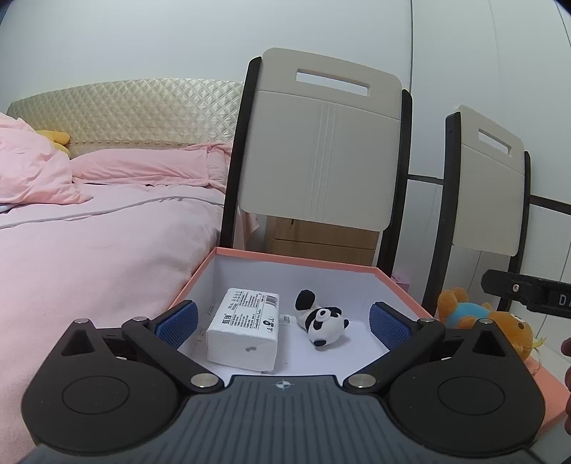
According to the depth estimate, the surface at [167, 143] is 1.085 m from the camera.
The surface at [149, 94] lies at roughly 1.029 m from the camera.
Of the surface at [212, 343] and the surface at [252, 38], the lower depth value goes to the surface at [212, 343].
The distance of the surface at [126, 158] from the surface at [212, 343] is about 0.774 m.
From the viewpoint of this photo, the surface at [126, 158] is 0.779 m away.
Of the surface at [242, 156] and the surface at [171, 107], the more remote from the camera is the surface at [171, 107].
